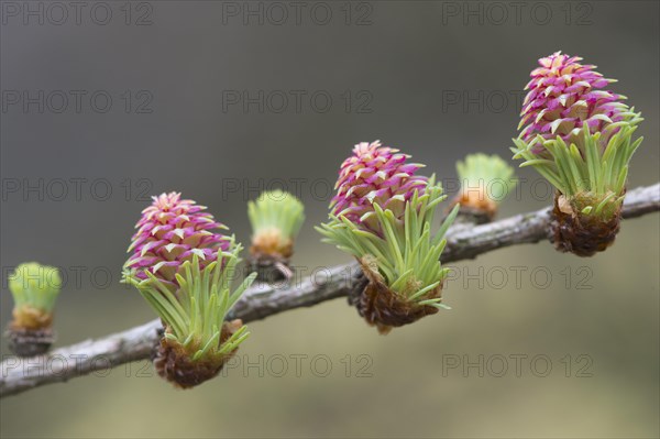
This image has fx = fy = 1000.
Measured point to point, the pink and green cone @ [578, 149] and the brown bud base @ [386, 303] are 2.7 cm apart.
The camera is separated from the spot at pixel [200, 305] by 11.2 cm.
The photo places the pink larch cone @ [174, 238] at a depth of 11.0 cm.
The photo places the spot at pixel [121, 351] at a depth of 14.2 cm.
